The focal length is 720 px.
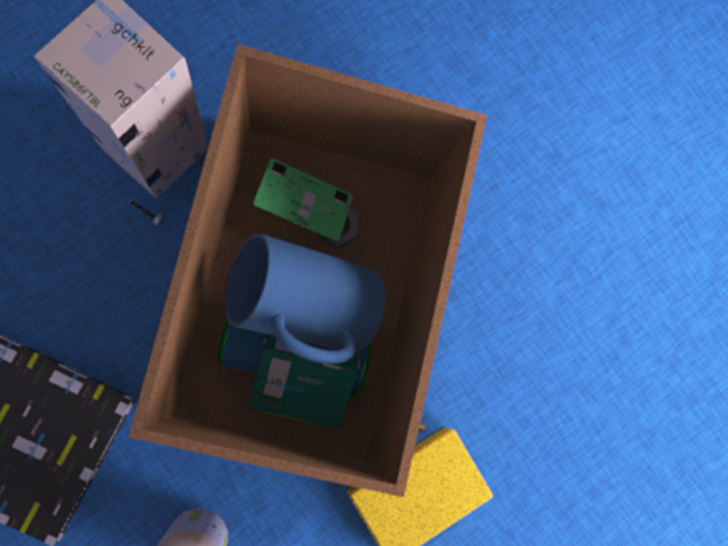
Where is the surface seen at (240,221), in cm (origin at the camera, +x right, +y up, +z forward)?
(-12.0, 4.9, 70.4)

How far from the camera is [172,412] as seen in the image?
0.66m

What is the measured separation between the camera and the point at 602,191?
29.96 inches

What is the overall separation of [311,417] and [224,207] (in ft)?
0.68

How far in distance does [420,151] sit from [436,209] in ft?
0.19

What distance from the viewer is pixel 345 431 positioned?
0.69m

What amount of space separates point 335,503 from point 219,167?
33.2 centimetres

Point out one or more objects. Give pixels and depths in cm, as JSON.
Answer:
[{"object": "box", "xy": [128, 91], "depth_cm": 50.5}, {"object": "mug", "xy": [304, 298], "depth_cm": 56.2}]

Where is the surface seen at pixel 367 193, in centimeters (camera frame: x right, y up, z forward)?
(0.3, 7.9, 72.4)

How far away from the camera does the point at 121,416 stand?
2.126 feet

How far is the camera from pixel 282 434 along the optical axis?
68.1cm

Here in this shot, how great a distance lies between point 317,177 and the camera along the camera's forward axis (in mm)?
720

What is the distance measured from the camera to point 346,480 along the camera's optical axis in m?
0.52

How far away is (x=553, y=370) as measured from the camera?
28.61 inches

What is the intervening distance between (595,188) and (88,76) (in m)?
0.51
